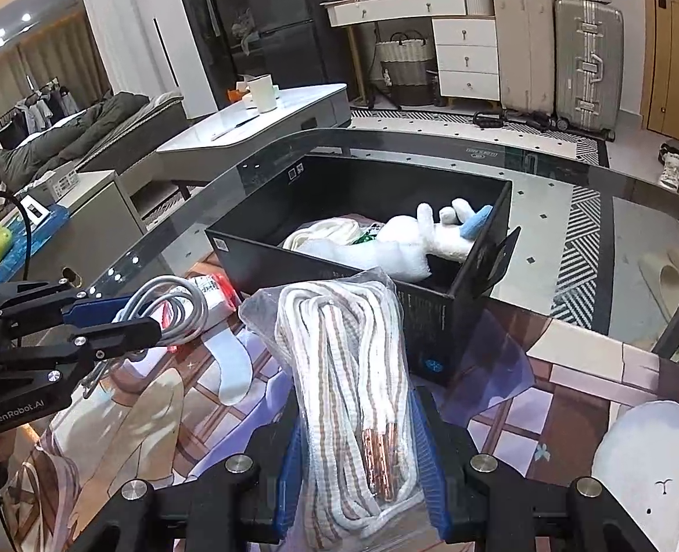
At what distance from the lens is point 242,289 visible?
10.30 inches

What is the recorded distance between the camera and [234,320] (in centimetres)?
26.4

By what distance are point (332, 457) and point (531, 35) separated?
1.900 meters

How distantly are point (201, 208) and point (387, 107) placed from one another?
187.6 centimetres

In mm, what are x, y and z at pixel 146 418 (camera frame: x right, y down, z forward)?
(-139, 97, 212)

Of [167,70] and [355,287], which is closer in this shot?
[355,287]

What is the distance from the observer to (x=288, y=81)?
220.6 centimetres

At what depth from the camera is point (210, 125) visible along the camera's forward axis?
1232mm

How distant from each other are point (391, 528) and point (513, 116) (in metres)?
1.964

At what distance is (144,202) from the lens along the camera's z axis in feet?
5.454

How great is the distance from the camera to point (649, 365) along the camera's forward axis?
0.158 m

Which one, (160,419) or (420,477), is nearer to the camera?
(420,477)

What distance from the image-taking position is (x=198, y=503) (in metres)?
0.058

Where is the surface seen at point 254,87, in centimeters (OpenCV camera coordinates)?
(-30.0, -65.5, 108.5)

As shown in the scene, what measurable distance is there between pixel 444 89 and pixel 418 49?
280mm

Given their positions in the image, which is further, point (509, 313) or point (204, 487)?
point (509, 313)

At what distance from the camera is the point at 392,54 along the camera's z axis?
5.885ft

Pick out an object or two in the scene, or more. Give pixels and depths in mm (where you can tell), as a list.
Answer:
- white plush toy (419, 250): 232 mm
- glass table (651, 268)
